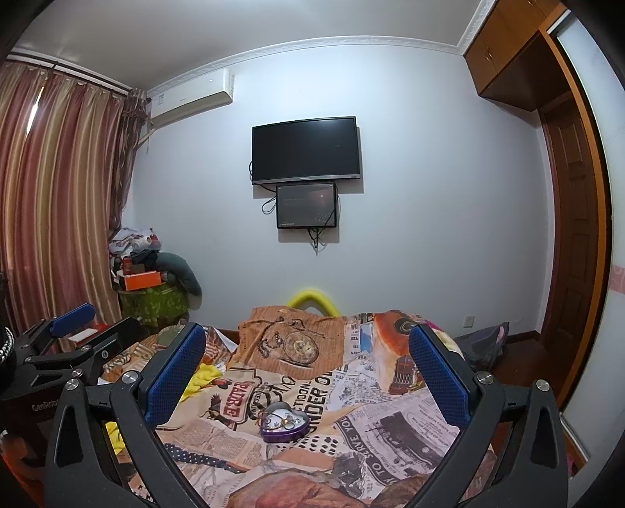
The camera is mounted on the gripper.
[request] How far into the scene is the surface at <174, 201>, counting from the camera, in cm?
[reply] Roughly 179.4 centimetres.
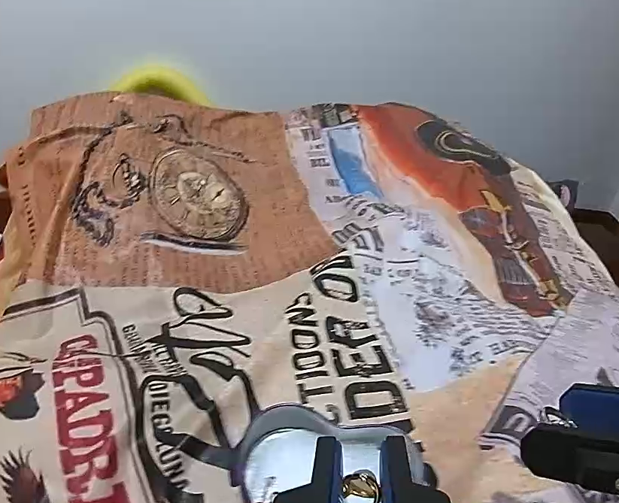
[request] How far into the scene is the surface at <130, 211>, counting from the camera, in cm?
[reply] Roughly 46.4 centimetres.
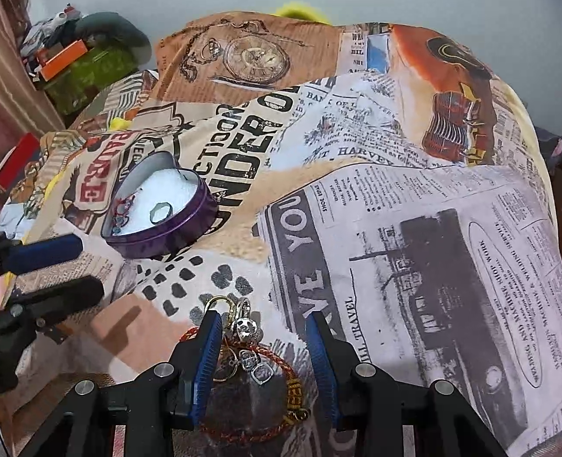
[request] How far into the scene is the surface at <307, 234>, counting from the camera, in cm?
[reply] Roughly 16.0 centimetres.
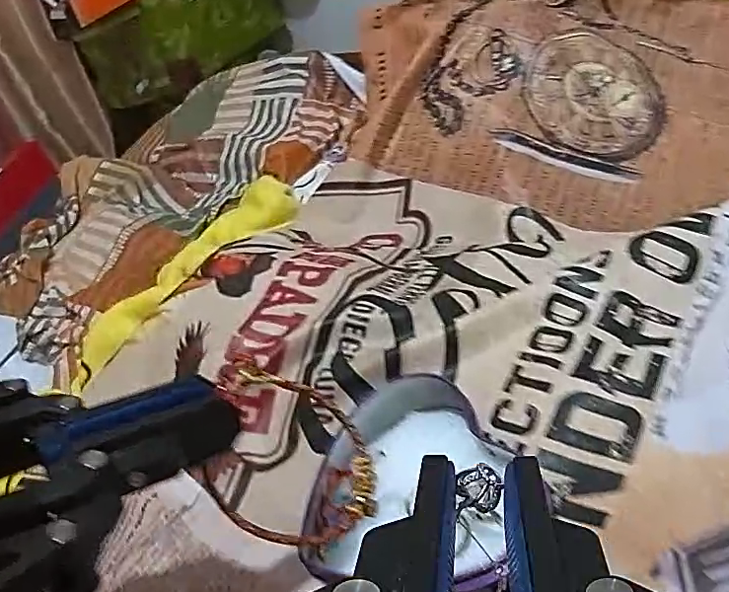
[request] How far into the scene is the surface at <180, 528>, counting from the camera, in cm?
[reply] Roughly 28.1 centimetres.
